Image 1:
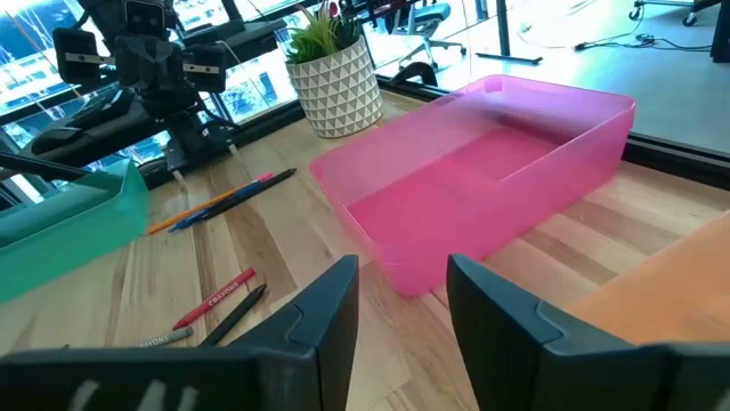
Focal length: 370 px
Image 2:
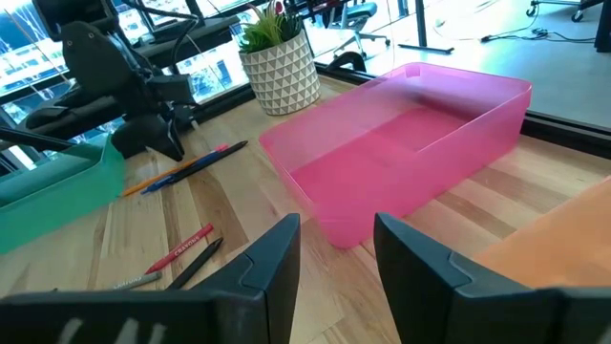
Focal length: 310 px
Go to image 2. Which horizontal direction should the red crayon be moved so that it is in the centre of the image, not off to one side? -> right
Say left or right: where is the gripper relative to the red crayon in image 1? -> right
